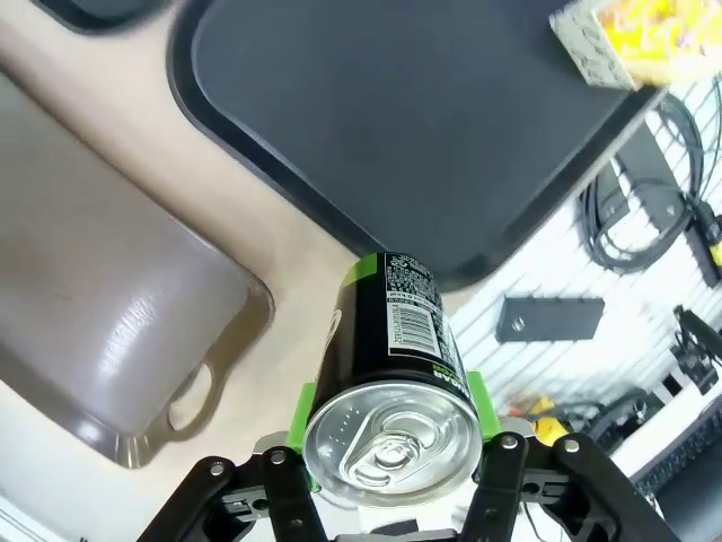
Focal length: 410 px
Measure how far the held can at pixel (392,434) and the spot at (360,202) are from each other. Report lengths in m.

roughly 0.187 meters

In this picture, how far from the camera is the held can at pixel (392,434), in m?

roughly 0.102 meters

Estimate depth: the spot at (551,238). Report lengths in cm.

roughly 45.6 centimeters

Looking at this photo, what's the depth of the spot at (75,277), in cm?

roughly 26.7 centimeters

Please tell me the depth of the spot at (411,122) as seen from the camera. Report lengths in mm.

roughly 240 millimeters

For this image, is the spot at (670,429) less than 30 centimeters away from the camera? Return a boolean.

false

